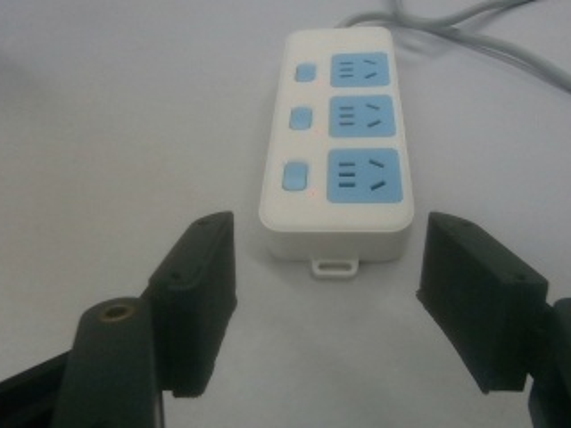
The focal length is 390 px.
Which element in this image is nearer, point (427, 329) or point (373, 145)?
point (427, 329)

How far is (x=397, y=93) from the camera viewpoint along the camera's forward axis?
21.5 centimetres

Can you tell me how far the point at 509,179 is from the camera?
0.21 metres

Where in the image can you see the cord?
(491,43)

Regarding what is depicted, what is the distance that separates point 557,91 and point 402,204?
16.1 centimetres

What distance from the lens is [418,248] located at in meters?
0.19

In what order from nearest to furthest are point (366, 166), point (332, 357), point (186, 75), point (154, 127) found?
point (332, 357)
point (366, 166)
point (154, 127)
point (186, 75)

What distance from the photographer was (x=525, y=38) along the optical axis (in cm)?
28.1

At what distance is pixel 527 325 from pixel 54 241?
9.08 inches

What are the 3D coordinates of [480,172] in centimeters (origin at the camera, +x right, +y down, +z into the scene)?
(11.0, -2.4, 21.5)

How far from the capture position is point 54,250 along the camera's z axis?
0.710ft

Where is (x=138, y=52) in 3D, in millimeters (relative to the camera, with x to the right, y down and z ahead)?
(-123, -135, 327)

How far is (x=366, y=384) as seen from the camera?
158 mm

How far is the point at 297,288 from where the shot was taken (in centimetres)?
18.7

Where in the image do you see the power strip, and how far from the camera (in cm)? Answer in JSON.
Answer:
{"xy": [338, 145], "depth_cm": 19.7}

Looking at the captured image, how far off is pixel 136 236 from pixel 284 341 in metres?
0.10

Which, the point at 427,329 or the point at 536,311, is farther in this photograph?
the point at 427,329

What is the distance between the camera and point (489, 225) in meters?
0.20

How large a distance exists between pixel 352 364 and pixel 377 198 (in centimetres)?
7.3
